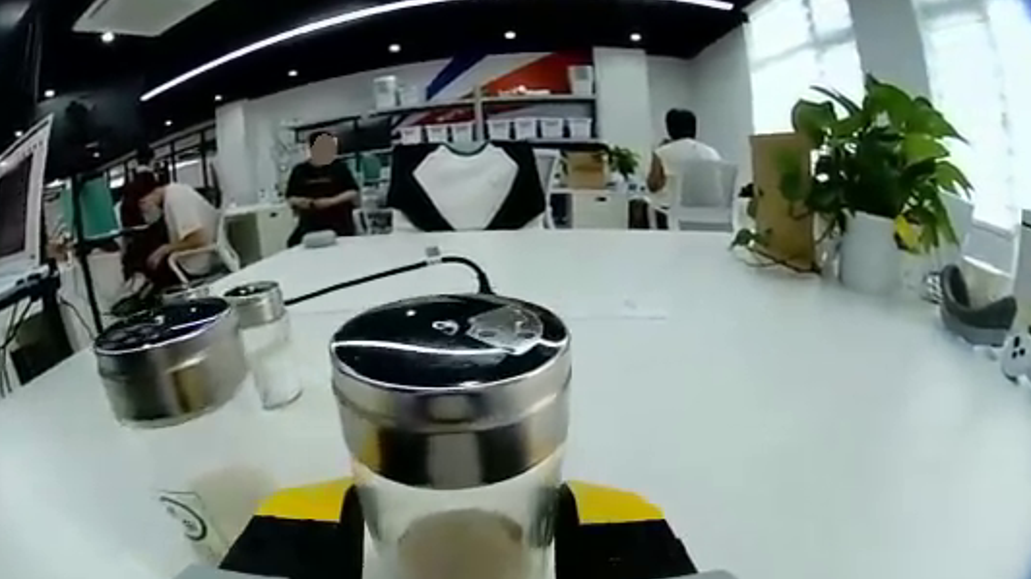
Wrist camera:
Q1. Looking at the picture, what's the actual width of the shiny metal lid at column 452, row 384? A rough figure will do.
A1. 5 cm

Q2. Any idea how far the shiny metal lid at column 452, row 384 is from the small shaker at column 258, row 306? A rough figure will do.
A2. 23 cm

